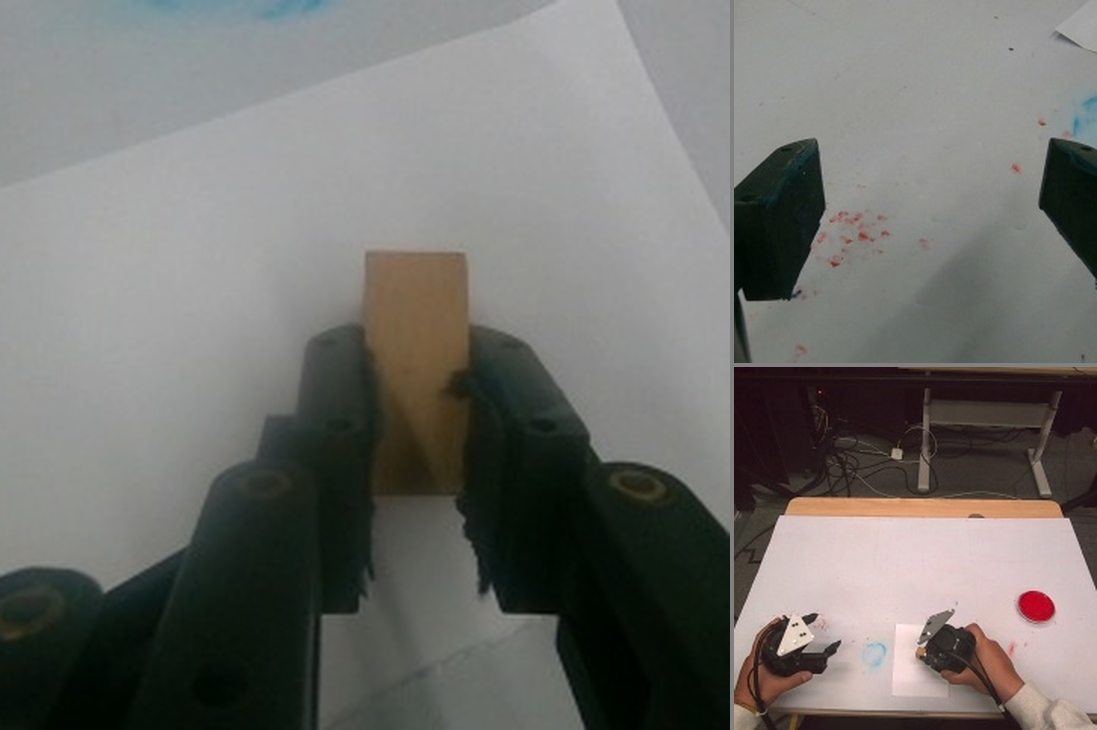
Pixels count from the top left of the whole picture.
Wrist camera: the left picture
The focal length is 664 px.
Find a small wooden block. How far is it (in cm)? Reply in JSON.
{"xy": [415, 356], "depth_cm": 9.3}
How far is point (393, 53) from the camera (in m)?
0.129
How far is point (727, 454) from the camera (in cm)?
11.6
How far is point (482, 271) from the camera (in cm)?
12.1
